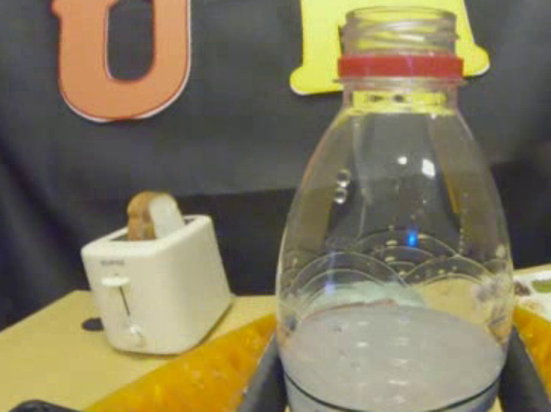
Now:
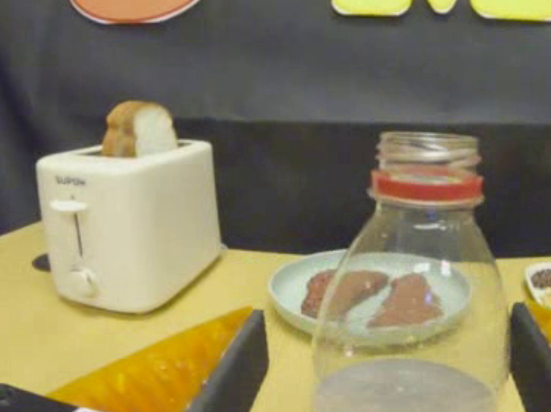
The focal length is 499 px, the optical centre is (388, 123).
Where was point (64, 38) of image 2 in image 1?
[67, 135]
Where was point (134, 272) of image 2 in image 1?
[172, 324]
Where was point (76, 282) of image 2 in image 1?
[128, 336]
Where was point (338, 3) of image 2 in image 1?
[296, 85]
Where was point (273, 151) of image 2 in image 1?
[260, 215]
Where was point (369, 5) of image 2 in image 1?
[321, 84]
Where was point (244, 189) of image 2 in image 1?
[241, 248]
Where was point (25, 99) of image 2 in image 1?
[41, 190]
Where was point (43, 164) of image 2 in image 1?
[87, 252]
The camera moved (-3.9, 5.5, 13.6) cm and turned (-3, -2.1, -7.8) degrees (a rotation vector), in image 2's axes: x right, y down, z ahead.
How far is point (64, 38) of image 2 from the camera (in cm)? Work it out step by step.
Same point in image 1: (67, 135)
Lens distortion: too large to triangulate
Depth ≈ 65.4 cm
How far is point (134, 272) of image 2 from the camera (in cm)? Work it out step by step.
Same point in image 1: (172, 324)
Lens distortion: too large to triangulate
Depth ≈ 37.3 cm
